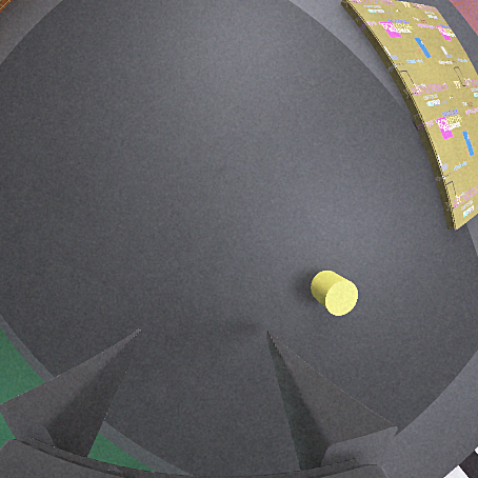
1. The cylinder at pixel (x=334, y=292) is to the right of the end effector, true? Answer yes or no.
Yes
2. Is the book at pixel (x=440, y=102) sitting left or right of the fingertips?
Right
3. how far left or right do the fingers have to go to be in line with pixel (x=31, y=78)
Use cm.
16 cm to the left
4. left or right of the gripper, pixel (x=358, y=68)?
Right
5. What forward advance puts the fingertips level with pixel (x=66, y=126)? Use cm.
Roughly 1 cm
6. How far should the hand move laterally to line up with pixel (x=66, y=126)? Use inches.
4 in to the left
